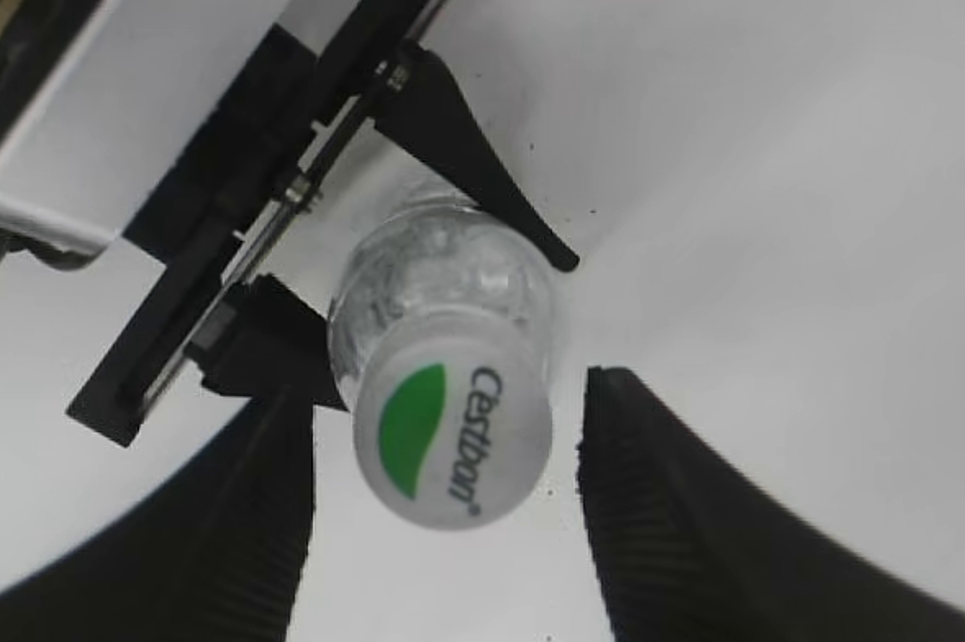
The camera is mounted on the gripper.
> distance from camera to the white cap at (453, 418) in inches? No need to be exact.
5 in
